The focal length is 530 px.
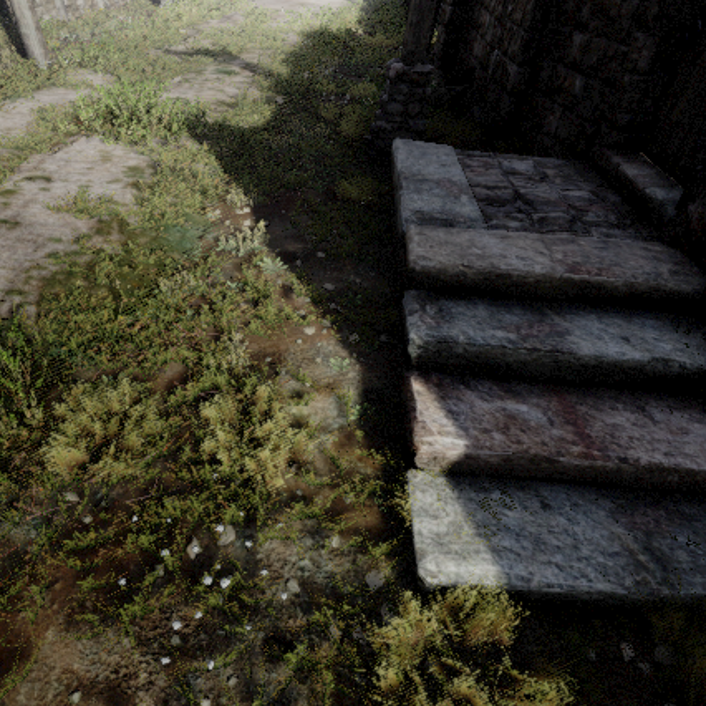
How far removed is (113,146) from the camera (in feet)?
22.1

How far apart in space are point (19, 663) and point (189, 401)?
6.11 ft

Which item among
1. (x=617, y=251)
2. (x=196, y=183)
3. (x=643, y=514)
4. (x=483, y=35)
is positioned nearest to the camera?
(x=643, y=514)

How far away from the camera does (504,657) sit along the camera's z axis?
110 inches

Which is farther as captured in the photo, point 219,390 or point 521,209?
point 521,209

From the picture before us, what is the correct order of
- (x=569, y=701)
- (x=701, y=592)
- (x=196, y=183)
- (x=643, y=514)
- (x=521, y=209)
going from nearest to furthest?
(x=569, y=701) → (x=701, y=592) → (x=643, y=514) → (x=521, y=209) → (x=196, y=183)

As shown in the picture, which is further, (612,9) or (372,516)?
(612,9)

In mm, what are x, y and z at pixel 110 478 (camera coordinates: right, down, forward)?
(-1516, 778, 3127)

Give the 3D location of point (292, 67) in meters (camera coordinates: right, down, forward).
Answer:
(-1.32, -5.95, 11.13)

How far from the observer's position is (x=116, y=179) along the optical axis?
19.4ft

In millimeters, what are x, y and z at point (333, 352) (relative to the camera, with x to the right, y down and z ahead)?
(-180, -5, 4433)

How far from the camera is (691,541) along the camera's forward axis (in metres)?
3.38

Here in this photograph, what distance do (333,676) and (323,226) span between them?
14.7 feet

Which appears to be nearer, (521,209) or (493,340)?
(493,340)

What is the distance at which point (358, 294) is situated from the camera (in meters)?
5.14

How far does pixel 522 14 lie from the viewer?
8.48 meters

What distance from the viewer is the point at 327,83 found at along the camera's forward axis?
10779mm

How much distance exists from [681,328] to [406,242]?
7.16ft

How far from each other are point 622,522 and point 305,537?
6.28 feet

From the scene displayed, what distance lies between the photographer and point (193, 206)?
19.1 feet

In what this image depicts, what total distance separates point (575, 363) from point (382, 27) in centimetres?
1810

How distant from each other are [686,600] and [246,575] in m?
2.40

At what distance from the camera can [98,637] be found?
2.52 metres
